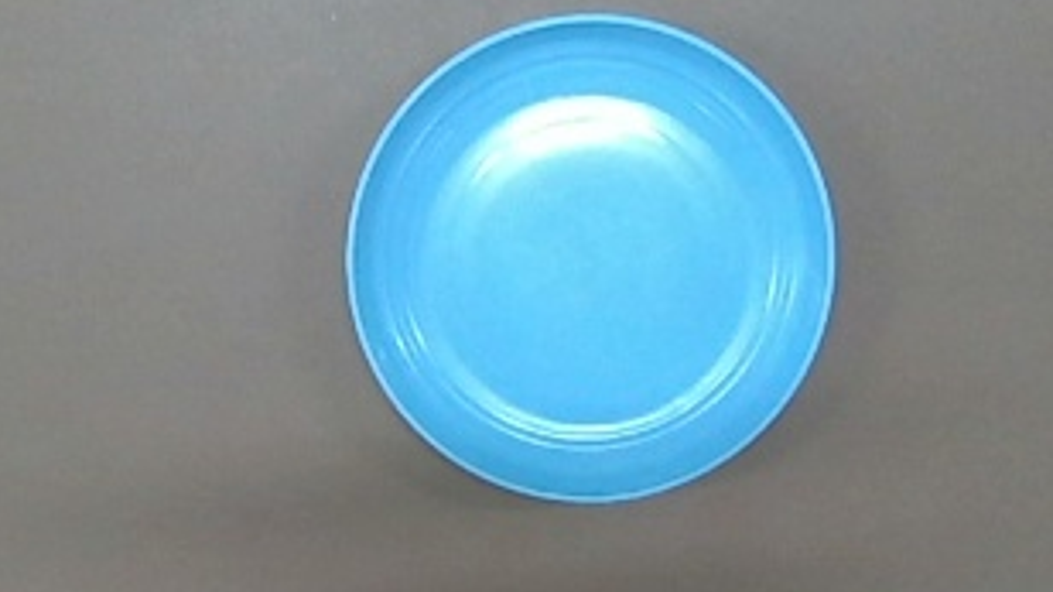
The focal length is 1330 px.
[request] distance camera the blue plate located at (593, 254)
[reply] 554 mm
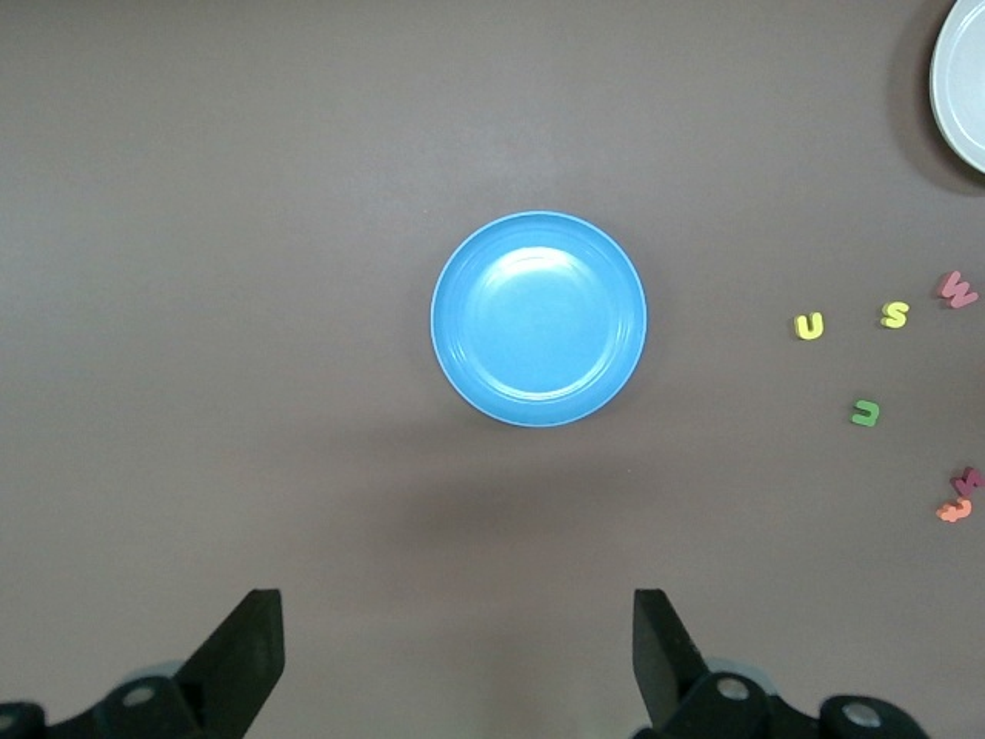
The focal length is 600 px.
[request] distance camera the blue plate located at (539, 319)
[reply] 563 mm
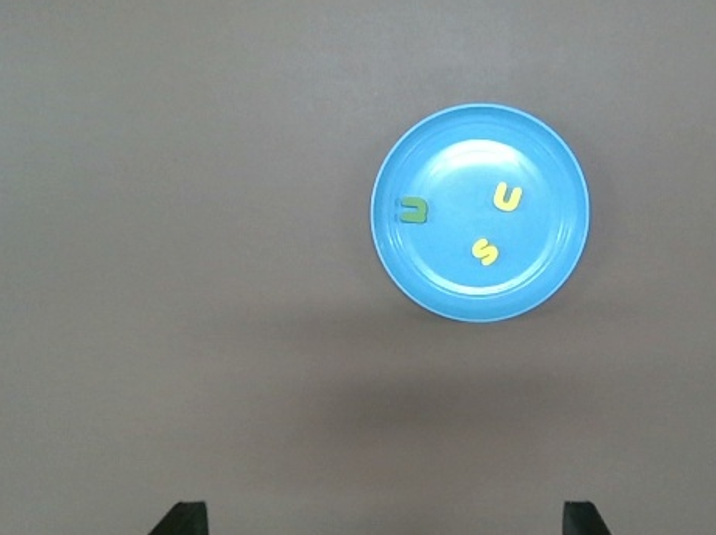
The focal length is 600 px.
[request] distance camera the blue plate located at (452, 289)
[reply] 570 mm
